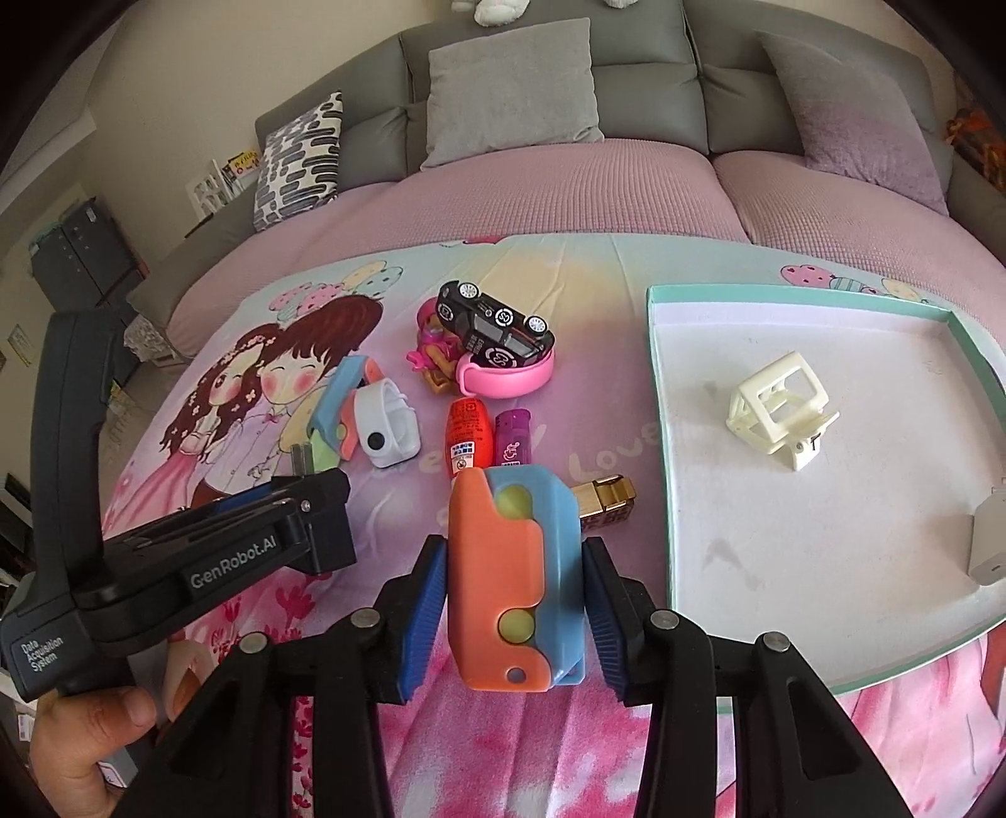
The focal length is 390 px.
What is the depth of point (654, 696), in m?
0.064
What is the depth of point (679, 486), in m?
0.174
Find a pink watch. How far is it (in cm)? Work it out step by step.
Position in the image: (480, 382)
Edge pixels: (456, 378), (552, 372)
Size in the image = √((552 − 456)² + (378 − 372)²) = 96 px
Real size ≈ 5.6 cm
Depth = focal length × real size / size in the image = 390 × 5.6 / 96 = 22.8 cm
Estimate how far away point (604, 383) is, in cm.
22.4
